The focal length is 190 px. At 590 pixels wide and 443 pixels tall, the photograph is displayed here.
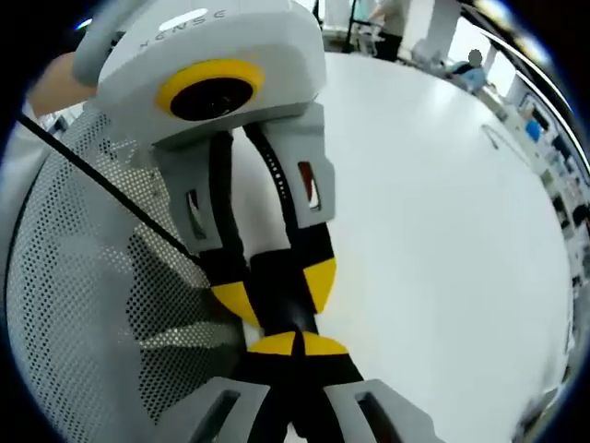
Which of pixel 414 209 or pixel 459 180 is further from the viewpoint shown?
pixel 459 180

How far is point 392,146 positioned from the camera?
215mm

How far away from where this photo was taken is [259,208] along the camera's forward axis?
0.174 meters

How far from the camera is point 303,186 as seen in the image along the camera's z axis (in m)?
0.094

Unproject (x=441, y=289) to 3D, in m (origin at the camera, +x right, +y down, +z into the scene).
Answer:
(0.137, 0.050, 0.143)

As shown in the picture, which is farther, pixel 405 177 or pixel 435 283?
pixel 405 177

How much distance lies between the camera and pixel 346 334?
0.132 m

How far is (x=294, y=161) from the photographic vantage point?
0.088m

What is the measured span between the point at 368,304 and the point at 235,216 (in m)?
0.137

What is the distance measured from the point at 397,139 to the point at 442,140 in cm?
11.4

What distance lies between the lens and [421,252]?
0.519 feet

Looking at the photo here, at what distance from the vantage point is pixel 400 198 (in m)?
0.182

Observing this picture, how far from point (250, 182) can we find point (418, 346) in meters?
0.222

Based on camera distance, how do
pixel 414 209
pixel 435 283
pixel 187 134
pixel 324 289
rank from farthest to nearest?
pixel 414 209 > pixel 435 283 > pixel 324 289 > pixel 187 134

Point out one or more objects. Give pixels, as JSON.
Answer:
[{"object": "black cable", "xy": [101, 180]}]

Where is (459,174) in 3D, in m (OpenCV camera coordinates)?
(0.242, -0.092, 0.204)

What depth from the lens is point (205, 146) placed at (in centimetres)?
7.8

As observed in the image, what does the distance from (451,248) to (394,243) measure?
2.97 inches
